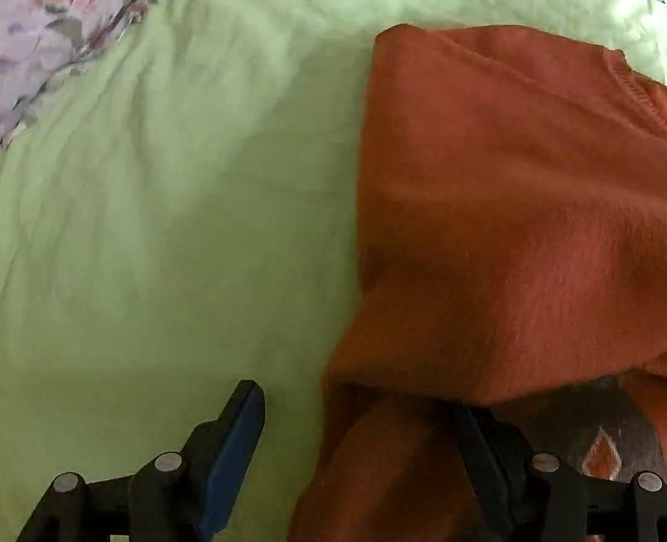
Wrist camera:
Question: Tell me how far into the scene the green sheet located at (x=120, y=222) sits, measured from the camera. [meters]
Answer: 0.164

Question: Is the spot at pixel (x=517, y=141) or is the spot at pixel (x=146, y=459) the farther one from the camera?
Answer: spot at pixel (x=517, y=141)

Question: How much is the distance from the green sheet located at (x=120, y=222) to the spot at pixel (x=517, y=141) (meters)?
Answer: 0.190

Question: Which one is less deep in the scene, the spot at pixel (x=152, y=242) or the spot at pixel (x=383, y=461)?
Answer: spot at pixel (x=383, y=461)

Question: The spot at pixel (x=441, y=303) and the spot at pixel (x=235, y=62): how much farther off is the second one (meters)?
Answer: 0.101

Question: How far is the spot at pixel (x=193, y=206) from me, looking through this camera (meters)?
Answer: 0.164

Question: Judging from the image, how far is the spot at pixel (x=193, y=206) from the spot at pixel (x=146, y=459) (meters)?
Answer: 0.111

